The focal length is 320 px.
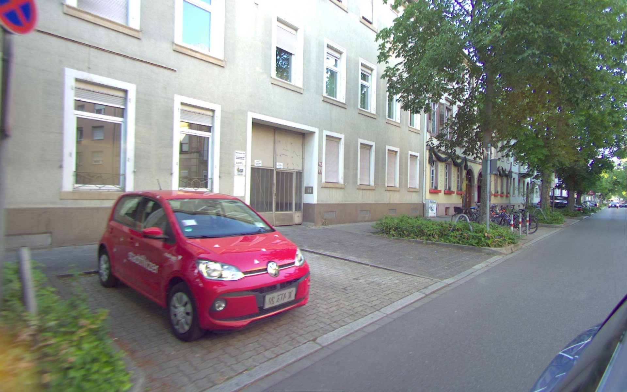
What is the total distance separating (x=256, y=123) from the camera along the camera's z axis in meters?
11.6

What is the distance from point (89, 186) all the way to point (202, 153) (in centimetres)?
464

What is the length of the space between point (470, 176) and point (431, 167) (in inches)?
338

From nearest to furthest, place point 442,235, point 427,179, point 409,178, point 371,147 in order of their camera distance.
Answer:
1. point 442,235
2. point 371,147
3. point 409,178
4. point 427,179

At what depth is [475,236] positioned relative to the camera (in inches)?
378

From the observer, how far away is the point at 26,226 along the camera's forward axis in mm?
6684

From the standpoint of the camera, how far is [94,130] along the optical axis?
14523 mm

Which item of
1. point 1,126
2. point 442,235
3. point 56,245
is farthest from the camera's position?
point 442,235

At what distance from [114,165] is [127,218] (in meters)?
4.22

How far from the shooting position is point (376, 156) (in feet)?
53.3

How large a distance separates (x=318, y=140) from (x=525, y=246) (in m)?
7.99

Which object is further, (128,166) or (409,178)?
(409,178)

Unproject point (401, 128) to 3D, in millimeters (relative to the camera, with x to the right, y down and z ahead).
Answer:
(5143, -3432, 18047)

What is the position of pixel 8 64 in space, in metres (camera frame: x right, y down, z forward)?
(-2.21, -0.90, 2.39)

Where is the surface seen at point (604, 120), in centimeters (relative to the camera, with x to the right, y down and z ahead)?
(1731, -407, 1899)

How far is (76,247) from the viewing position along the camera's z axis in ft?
23.2

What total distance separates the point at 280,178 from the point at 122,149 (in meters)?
7.32

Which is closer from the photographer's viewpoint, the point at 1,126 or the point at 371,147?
the point at 1,126

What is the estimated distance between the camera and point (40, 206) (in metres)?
6.89

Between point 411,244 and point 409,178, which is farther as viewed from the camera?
point 409,178

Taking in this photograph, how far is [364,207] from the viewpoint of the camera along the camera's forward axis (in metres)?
15.4

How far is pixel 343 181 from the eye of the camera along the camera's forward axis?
14327mm

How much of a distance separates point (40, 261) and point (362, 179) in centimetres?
1251
